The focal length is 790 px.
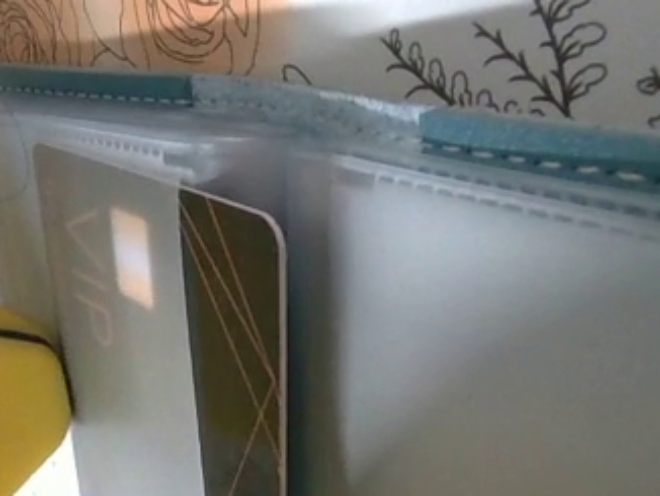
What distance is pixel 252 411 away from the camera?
0.080 m

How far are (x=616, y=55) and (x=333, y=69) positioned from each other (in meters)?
0.031

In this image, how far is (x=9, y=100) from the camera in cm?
11.7

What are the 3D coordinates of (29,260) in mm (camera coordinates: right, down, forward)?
(-46, 2, 118)

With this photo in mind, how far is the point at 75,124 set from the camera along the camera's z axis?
0.097 m

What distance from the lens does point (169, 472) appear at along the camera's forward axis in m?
0.096

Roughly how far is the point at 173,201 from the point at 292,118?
1.6 centimetres

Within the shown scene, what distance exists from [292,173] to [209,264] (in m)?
0.012

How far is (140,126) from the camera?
8.8cm

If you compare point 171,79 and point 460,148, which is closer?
point 460,148

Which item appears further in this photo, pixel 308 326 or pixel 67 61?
pixel 67 61

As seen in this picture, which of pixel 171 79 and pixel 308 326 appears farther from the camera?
pixel 171 79

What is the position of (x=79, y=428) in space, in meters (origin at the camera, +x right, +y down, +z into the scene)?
(-0.039, 0.028, 0.119)

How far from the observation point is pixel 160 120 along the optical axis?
3.52 inches

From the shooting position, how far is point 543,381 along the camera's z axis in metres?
0.063

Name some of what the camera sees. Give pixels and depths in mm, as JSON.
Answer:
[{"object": "dark credit card", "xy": [237, 369], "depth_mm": 80}]

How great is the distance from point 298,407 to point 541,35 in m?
0.043

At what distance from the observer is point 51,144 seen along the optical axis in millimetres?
102
